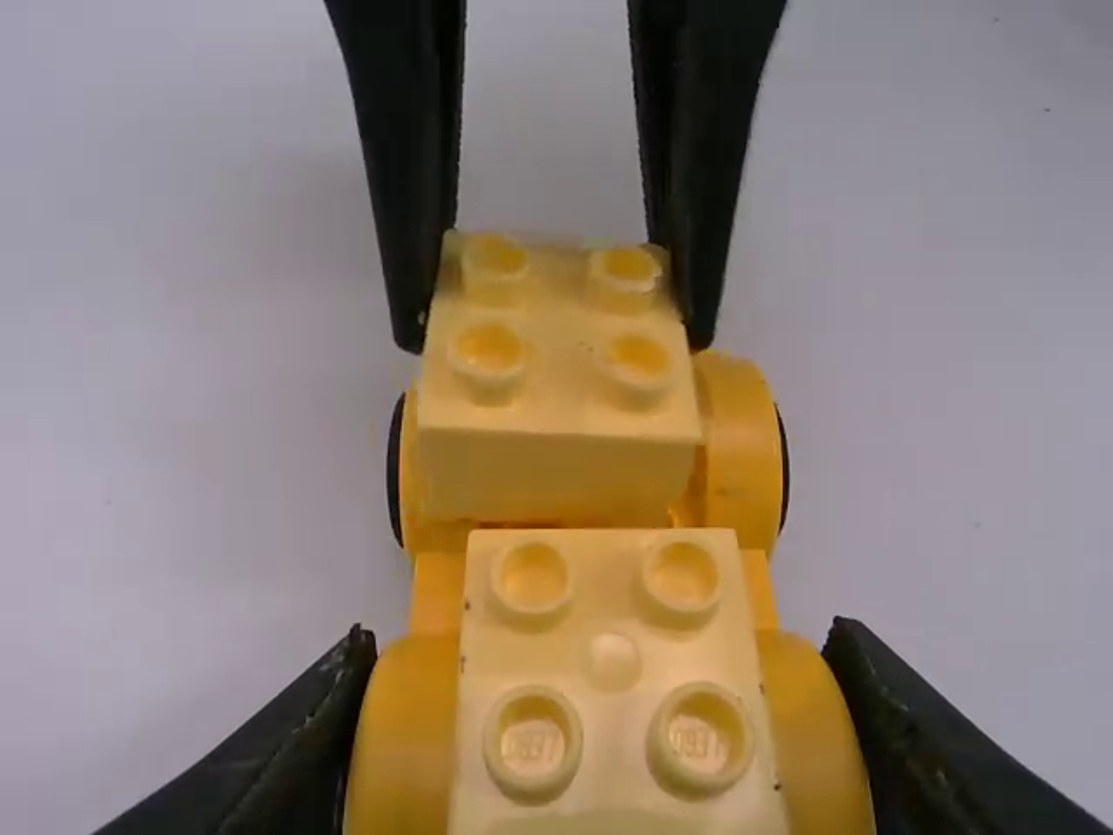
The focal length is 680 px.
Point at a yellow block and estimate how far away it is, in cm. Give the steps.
Position in the image: (552, 470)
Edges: (422, 376), (696, 385)
Size in the image = √((696 − 422)² + (385 − 376)²) = 274 px
True size ≈ 3.3 cm
Distance from the camera = focal length × true size / size in the image = 680 × 3.3 / 274 = 8.2 cm
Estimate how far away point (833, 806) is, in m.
0.060
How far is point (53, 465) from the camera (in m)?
0.128
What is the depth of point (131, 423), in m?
0.135
